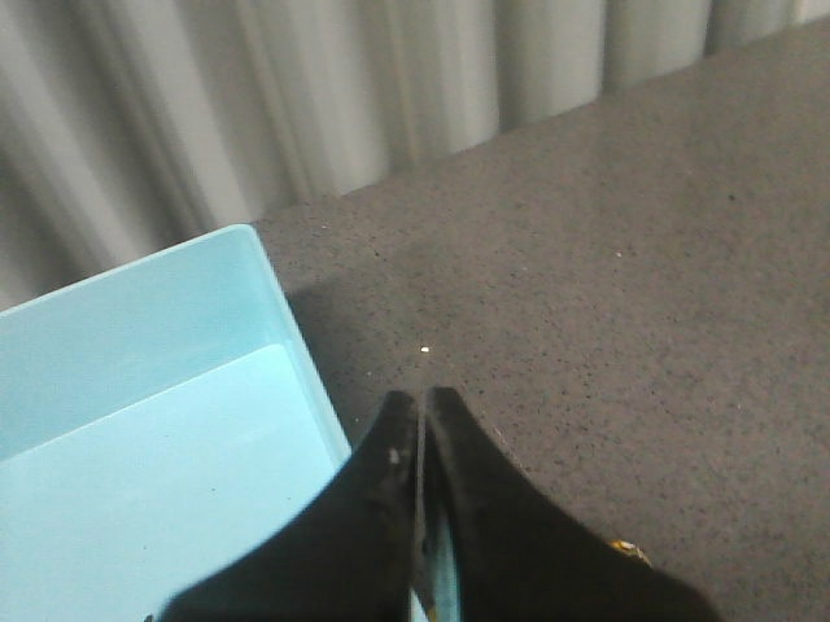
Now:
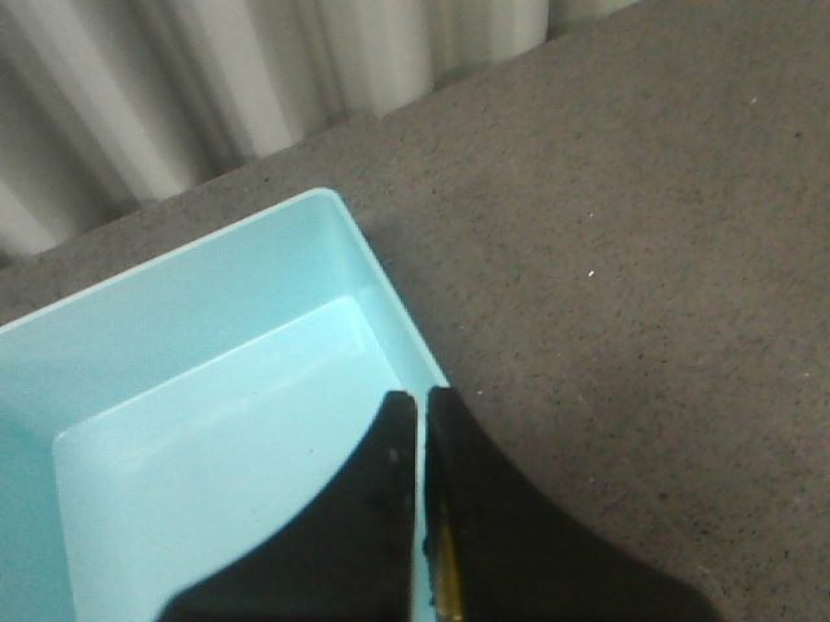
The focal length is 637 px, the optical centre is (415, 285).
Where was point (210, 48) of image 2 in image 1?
[173, 126]
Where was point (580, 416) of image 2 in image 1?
hidden
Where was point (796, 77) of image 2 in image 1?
[731, 152]
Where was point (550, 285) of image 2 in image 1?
[478, 330]
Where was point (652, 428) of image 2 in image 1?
[571, 460]
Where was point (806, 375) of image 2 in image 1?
[737, 407]
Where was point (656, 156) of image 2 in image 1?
[593, 219]
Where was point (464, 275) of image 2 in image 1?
[395, 323]
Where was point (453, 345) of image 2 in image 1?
[374, 385]
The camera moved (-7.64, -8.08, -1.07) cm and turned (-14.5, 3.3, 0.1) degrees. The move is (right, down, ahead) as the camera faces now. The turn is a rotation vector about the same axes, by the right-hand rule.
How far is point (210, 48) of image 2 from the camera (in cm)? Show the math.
Match in image 1: (173, 126)
Lens distortion: small
With the camera's turn undone = (173, 126) rotated by (14.5, -3.3, -0.1) degrees = (101, -68)
Shift in y = -68 - 48 = -116 px
Pixels from centre = -68 - 285 = -353 px
Depth = (focal length · move down - pixels from centre · move ahead) / shift = (637 · (-8.08) - (-353) · (-1.07)) / (-116) = (-5146.96 - 377.71) / (-116) = -5524.67 / (-116) = 47.6 cm
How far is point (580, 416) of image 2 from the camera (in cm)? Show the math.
Match in image 1: hidden, so can't triangulate
Estimated depth ≈ 39.2 cm
